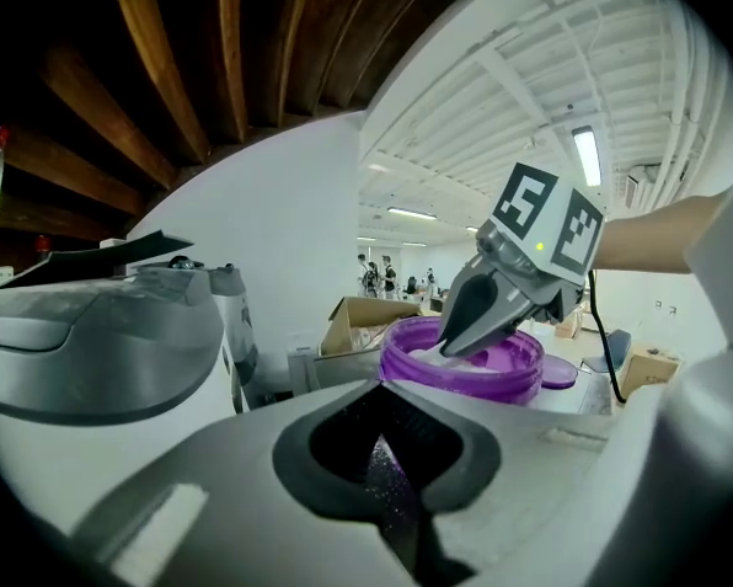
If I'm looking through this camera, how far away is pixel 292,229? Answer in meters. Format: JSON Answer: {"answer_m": 1.223}
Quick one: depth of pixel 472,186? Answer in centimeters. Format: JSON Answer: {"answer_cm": 254.6}
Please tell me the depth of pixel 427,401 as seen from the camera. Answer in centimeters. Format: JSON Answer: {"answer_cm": 7.8}
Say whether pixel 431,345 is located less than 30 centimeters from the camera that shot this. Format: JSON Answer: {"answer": true}
